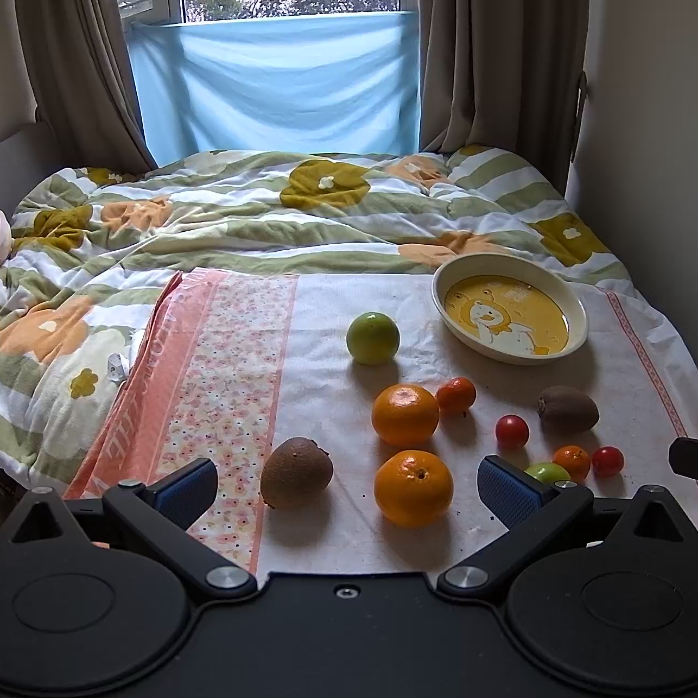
Query: In which direction, right or left, would the cloth located at (499, 59) travel across the frame if it were brought toward the middle?
Result: left
Query: Moving the kiwi located at (297, 471) only sideways to close the gap with the orange located at (414, 483), does it go left or right?
Result: right
Query: Sweeping the orange located at (414, 483) farther from the kiwi located at (297, 471): fingers go on which side of the orange located at (414, 483), right or left, in the camera view?
Result: left
Query: For a narrow frame that holds only half the photo, left or right, which half should go in so the cloth located at (499, 59) is included?
Result: right
